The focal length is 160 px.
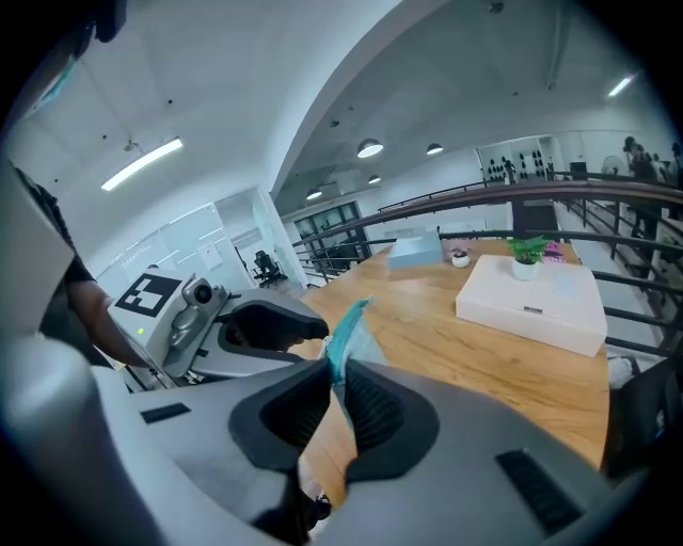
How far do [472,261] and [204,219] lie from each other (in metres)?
3.56

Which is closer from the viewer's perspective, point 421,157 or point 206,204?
point 206,204

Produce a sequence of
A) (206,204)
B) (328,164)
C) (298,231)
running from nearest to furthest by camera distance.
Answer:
1. (206,204)
2. (328,164)
3. (298,231)

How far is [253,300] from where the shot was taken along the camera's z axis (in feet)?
0.49

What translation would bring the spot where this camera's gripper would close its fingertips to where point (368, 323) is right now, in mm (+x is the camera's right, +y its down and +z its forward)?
(85, 75, 343)

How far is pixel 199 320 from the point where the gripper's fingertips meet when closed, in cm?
12.3

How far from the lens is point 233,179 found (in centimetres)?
235.7

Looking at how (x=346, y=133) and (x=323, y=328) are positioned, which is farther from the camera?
(x=346, y=133)

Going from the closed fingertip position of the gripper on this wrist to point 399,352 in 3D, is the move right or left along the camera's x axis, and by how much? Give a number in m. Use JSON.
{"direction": "right", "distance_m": 0.133}

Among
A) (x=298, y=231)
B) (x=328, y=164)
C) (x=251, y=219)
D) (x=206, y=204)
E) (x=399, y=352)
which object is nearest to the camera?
(x=399, y=352)

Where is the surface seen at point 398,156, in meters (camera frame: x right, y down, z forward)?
(2.197, -4.757, 5.139)

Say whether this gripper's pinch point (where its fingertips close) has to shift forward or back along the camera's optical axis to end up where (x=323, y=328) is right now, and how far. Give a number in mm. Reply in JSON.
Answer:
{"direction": "forward", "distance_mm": 30}

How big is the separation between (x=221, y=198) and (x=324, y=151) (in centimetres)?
351.3

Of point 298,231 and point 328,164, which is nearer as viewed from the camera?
point 328,164

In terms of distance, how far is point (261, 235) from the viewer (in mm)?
5025

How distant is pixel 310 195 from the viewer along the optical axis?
4744 millimetres

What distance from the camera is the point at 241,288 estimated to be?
9.008ft

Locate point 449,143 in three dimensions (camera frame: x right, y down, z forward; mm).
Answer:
(3532, -4445, 3732)

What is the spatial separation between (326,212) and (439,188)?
4.66m

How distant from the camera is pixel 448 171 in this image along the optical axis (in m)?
4.49

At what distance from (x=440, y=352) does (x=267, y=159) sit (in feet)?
10.96

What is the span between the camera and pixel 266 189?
8.889ft

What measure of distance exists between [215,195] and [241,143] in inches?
45.51

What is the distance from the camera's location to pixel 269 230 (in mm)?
3387

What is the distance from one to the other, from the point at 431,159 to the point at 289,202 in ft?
17.74

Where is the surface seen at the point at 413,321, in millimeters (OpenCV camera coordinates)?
(184, 109, 386)

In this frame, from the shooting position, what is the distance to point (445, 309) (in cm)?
37.2
